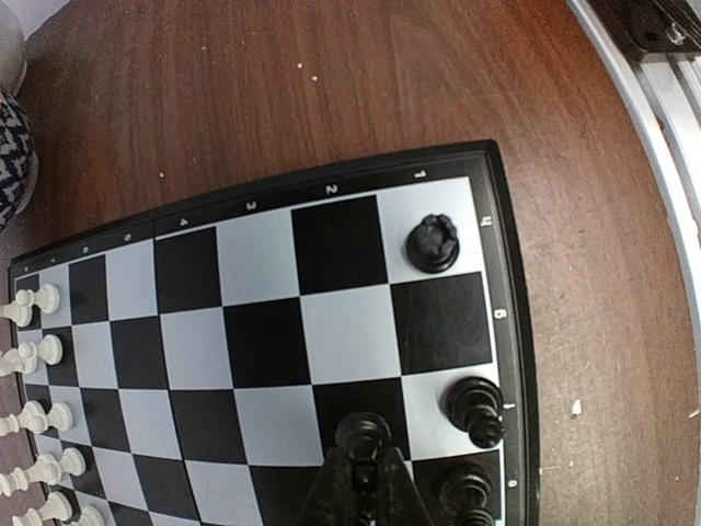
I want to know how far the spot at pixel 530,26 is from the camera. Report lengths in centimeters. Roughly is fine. 14
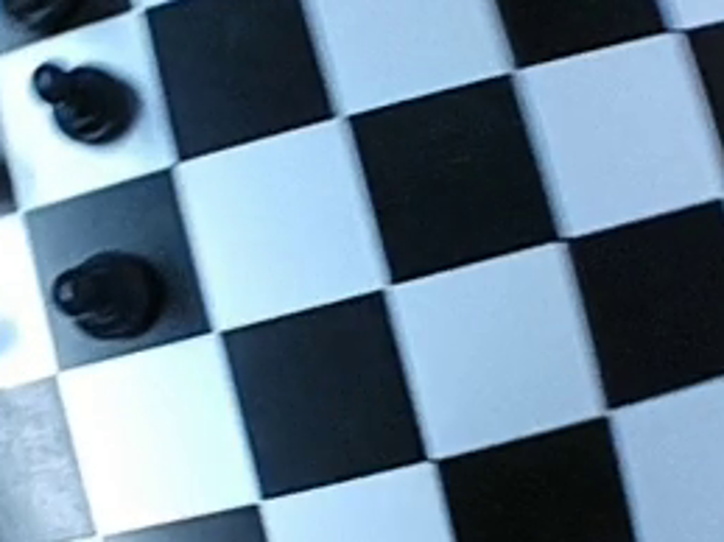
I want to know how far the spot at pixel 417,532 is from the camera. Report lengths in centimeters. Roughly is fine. 16
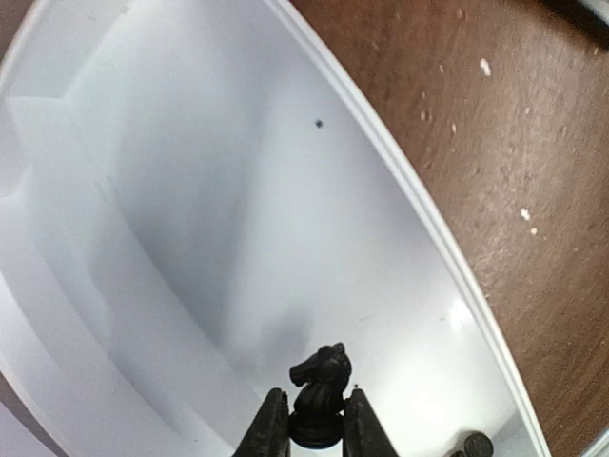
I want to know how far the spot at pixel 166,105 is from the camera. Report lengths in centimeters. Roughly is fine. 10
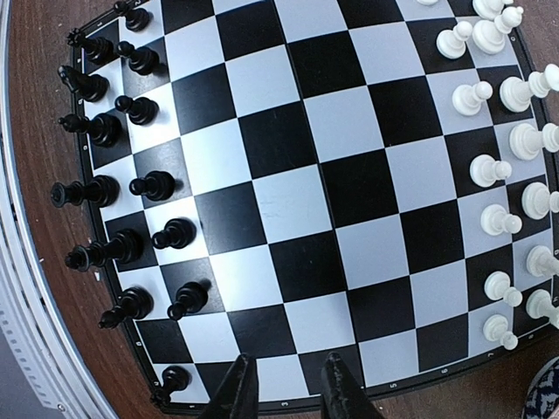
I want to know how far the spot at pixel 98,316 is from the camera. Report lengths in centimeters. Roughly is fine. 18
